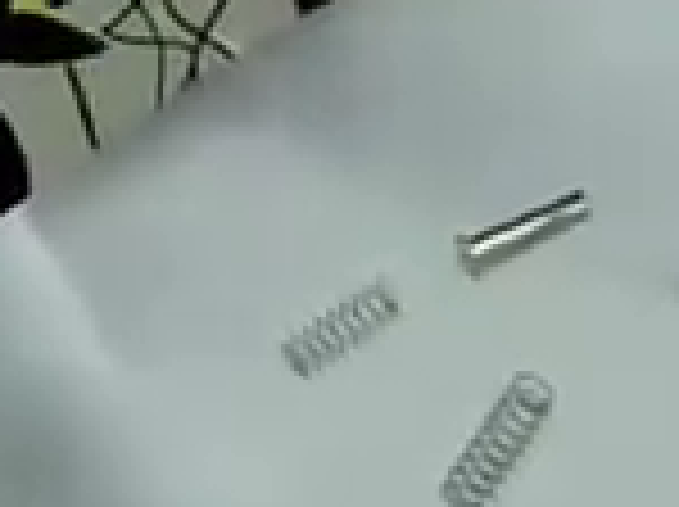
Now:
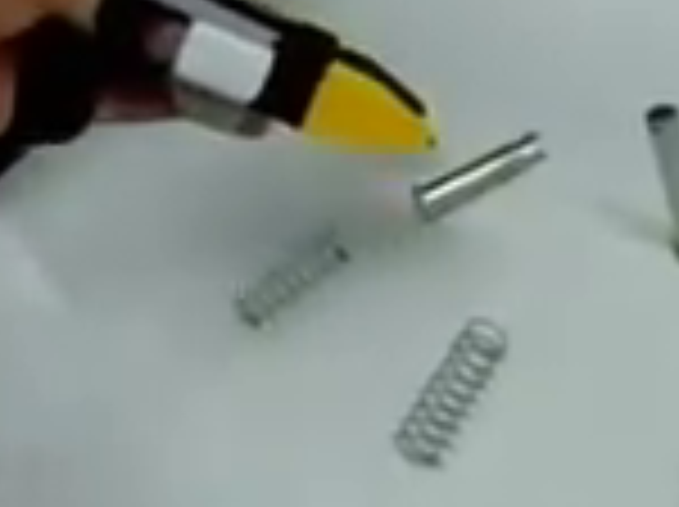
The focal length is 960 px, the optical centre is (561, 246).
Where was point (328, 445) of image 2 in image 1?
[374, 491]
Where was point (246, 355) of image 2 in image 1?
[293, 398]
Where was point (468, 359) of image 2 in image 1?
[514, 413]
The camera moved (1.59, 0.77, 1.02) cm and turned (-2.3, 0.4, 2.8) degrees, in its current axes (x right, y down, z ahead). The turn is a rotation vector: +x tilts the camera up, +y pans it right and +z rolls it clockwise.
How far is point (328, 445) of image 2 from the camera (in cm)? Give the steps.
Same point in image 1: (374, 491)
Lens distortion: too large to triangulate
Depth by eye ~ 31.8 cm
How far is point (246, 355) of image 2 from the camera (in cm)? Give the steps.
Same point in image 1: (293, 398)
Lens distortion: too large to triangulate
Depth by eye ~ 36.9 cm
